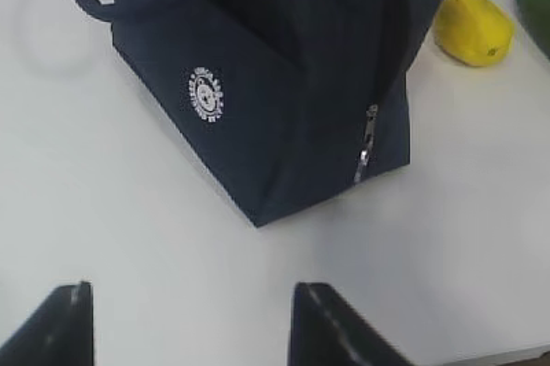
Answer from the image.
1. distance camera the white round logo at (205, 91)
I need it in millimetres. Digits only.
351
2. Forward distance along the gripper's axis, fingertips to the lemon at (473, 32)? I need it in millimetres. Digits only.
348
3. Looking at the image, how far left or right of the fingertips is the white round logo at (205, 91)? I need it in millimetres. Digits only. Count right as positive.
7
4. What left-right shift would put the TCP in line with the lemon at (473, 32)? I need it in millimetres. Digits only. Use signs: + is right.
187
